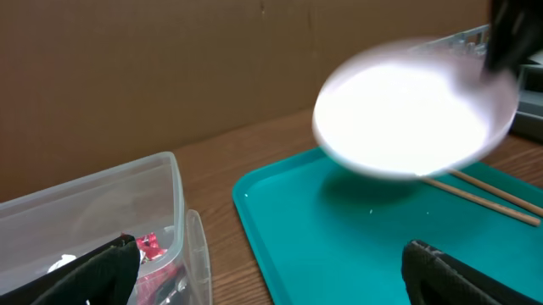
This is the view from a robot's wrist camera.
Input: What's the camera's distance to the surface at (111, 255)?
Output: 3.1 inches.
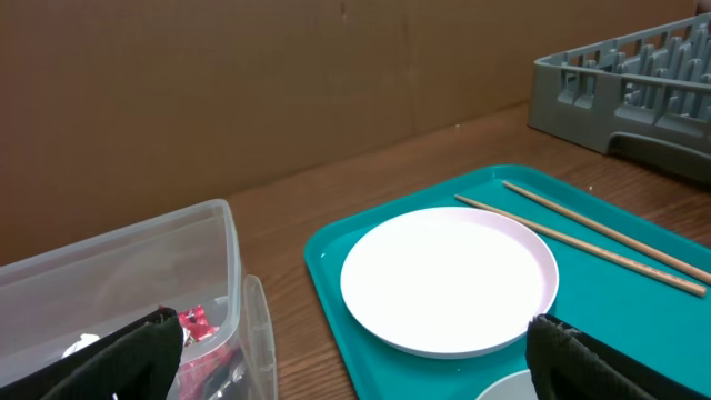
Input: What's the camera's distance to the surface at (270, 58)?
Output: 20.9 inches.
